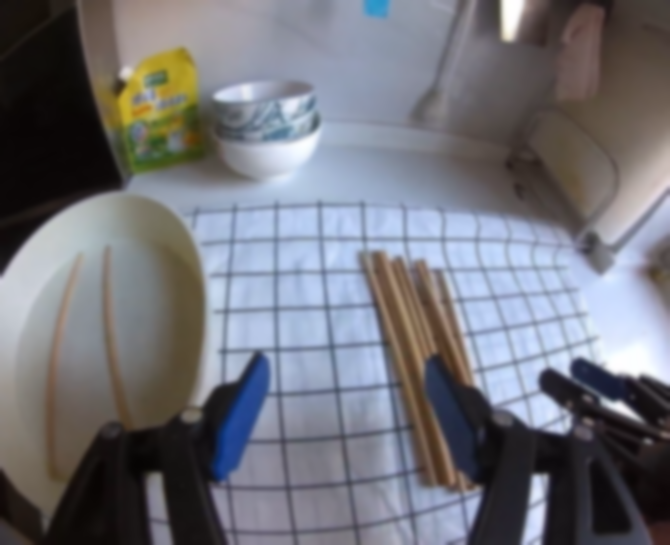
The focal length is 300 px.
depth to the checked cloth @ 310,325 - 10.3 in.
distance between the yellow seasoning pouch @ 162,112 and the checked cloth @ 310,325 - 14.3 in.
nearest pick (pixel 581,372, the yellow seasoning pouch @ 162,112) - Pixel 581,372.
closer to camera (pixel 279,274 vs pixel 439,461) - Pixel 439,461.
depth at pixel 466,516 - 6.7 in.
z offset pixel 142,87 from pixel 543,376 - 5.0 in.
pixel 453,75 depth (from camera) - 13.7 in.
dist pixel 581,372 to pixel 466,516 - 6.0 in.
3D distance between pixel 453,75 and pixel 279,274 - 15.1 in.
